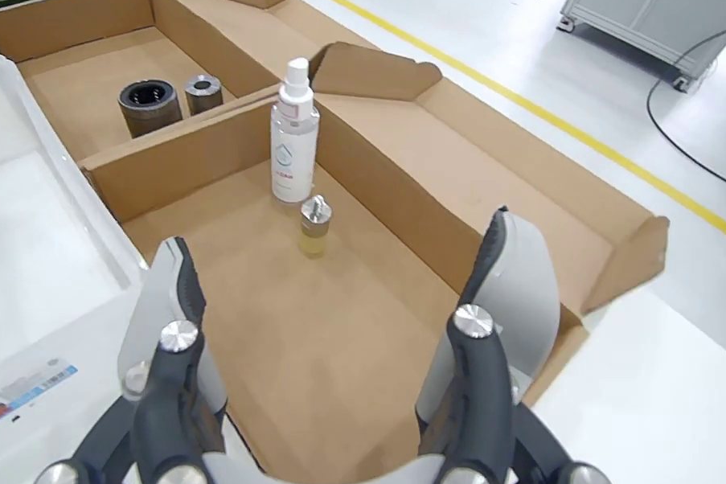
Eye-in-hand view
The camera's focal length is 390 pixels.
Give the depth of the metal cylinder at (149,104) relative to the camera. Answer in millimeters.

338 mm

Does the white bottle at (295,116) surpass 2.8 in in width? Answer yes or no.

no

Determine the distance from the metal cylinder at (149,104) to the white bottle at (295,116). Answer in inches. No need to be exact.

6 in

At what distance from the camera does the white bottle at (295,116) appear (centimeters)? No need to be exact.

30 cm

